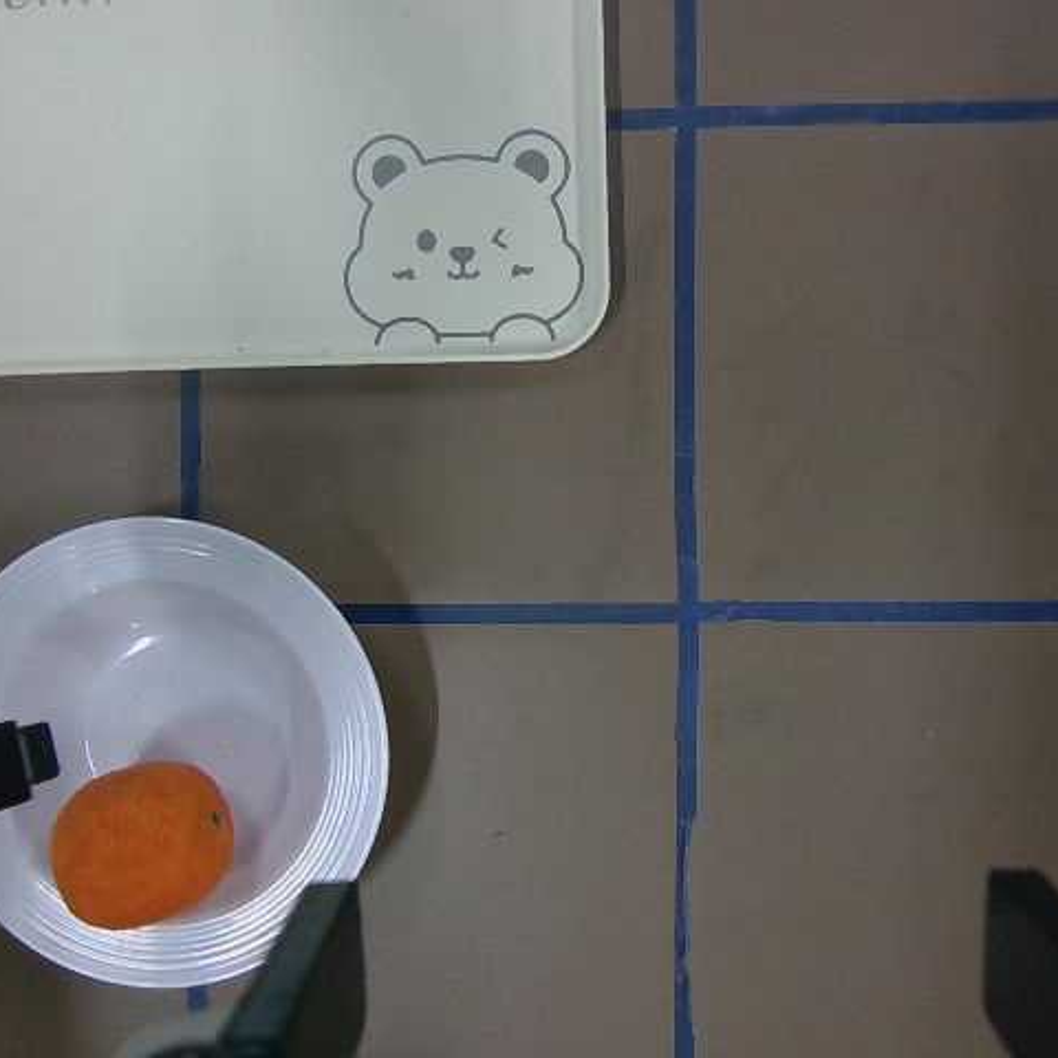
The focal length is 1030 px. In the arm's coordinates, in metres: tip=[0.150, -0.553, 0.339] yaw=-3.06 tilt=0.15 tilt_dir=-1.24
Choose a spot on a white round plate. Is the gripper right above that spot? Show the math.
White round plate: at (157, 638)
Where the gripper would land: (646, 670)
Gap right in the picture ~ -0.237 m
Gap up in the picture ~ 0.020 m
Picture right, in the arm's axes = (cos(yaw), sin(yaw)) = (cos(-3.06), sin(-3.06)) = (-0.997, -0.082)
Picture up, in the arm's axes = (-sin(yaw), cos(yaw)) = (0.082, -0.997)
Move = gap right * picture right + gap up * picture up = -0.237 * (-0.997, -0.082) + 0.020 * (0.082, -0.997) = (0.238, -0.001) m
New position = tip + move = (0.150, -0.553) + (0.238, -0.001) = (0.388, -0.554) m
Distance to move = sqrt(0.238**2 + (-0.001)**2) = 0.238 m
Lined up (within 0.02 m)? 0.238 >= 0.02, so no
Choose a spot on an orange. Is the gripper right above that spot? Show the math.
Orange: at (142, 838)
Where the gripper would land: (646, 670)
Gap right in the picture ~ -0.220 m
Gap up in the picture ~ -0.062 m
Picture right, in the arm's axes = (cos(yaw), sin(yaw)) = (cos(-3.06), sin(-3.06)) = (-0.997, -0.082)
Picture up, in the arm's axes = (-sin(yaw), cos(yaw)) = (0.082, -0.997)
Move = gap right * picture right + gap up * picture up = -0.220 * (-0.997, -0.082) + (-0.062) * (0.082, -0.997) = (0.214, 0.080) m
New position = tip + move = (0.150, -0.553) + (0.214, 0.080) = (0.364, -0.473) m
Distance to move = sqrt(0.214**2 + 0.080**2) = 0.228 m
Lined up (within 0.02 m)? 0.228 >= 0.02, so no
